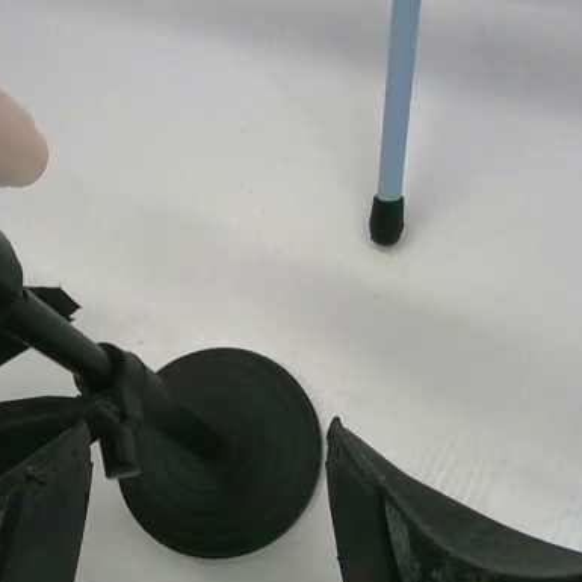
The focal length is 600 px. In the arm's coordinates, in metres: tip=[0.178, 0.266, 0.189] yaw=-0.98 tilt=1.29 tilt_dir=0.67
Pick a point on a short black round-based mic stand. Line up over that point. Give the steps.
Short black round-based mic stand: pixel (213, 437)
Where the gripper would land: (316, 533)
Error right in the picture ≈ -0.045 m
Error up in the picture ≈ 0.046 m
Picture right, in the arm's axes = (cos(yaw), sin(yaw)) = (cos(-0.98), sin(-0.98)) = (0.557, -0.830)
Picture up, in the arm's axes = (-sin(yaw), cos(yaw)) = (0.830, 0.557)
Move = error right · picture right + error up · picture up = -0.045 · (0.557, -0.830) + 0.046 · (0.830, 0.557) = (0.013, 0.063) m
Target = tip + move = (0.178, 0.266) + (0.013, 0.063) = (0.191, 0.329) m
Length of the move = √(0.013² + 0.063²) = 0.064 m
Lined up already (within 0.02 m)? 0.064 ≥ 0.02, so no
